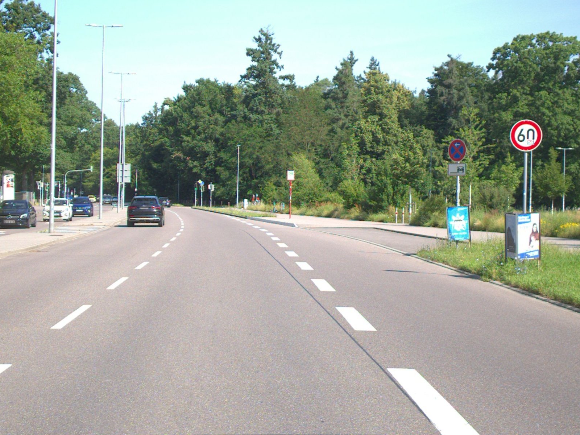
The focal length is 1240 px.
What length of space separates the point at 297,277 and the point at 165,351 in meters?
11.3

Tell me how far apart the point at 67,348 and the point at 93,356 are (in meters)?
0.62

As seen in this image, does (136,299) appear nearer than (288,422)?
No

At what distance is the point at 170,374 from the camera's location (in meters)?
10.7

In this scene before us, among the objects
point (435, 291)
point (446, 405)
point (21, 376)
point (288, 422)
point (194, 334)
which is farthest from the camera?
point (435, 291)

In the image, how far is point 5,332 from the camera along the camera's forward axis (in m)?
13.7

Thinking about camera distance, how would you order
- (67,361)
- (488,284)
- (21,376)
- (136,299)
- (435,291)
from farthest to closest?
(488,284) > (435,291) > (136,299) > (67,361) > (21,376)

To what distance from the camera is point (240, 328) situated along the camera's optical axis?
14301mm

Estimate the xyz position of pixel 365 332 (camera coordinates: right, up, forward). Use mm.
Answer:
(855, -1292, 14113)

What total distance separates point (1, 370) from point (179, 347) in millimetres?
2222

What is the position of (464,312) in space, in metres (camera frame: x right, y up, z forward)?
(2.39, -1.29, 17.03)

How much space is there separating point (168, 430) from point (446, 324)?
772 cm

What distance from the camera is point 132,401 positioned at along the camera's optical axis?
30.5ft

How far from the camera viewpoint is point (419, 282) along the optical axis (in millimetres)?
22819

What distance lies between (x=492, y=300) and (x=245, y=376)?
30.9ft

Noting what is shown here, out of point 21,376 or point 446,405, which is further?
point 21,376

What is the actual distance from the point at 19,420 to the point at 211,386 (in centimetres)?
197

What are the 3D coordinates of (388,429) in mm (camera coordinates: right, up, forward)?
(650, -1398, 8263)

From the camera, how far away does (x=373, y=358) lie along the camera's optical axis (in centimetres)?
1175

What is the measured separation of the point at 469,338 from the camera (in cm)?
1392

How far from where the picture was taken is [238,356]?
11.8 metres

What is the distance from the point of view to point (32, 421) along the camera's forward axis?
8481 millimetres

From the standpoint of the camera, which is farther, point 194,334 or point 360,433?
point 194,334
